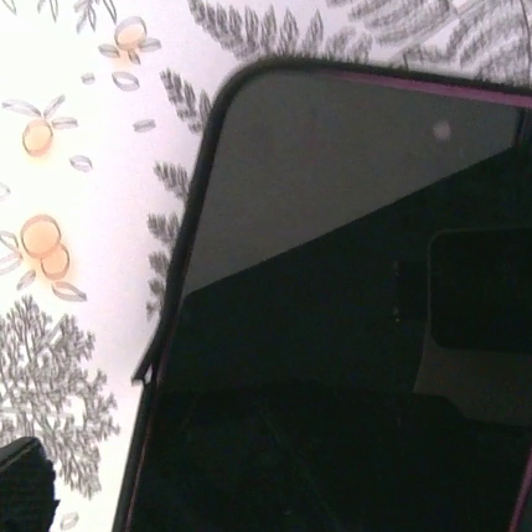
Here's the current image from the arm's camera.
Which one is closer to the fingertips here, the phone located at (360, 366) or the black case located at (275, 65)?
The phone, it's closer.

